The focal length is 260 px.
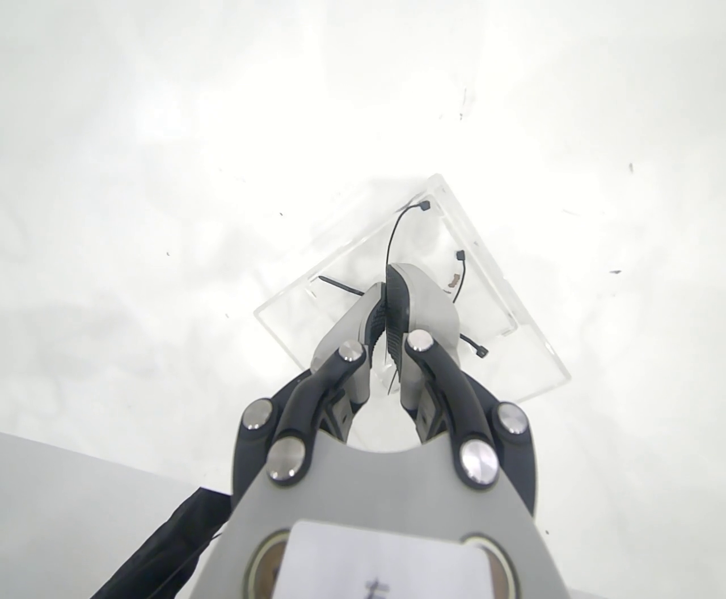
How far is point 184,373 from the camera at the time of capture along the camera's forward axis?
0.576ft

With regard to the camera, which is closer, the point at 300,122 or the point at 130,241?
the point at 300,122

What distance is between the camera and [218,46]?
0.392 feet

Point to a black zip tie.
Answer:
(391, 235)

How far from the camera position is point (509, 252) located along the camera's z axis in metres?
0.13

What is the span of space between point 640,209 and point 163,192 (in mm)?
243

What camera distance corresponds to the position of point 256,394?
0.566ft

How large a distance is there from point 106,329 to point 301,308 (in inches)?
5.69

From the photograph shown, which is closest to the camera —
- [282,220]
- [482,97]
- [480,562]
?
[480,562]

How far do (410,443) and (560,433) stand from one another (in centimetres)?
9.1

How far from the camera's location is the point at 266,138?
0.13 metres

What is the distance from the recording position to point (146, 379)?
0.18 meters

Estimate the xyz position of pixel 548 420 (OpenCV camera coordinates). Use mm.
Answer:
(97, 83, 149)

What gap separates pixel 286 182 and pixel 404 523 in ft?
0.46

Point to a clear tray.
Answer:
[529,354]

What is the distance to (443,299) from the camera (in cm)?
9.2

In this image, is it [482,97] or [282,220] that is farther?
[282,220]

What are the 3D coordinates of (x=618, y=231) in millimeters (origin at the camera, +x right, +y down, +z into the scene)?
(109, -23, 118)

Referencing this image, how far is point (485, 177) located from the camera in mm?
120
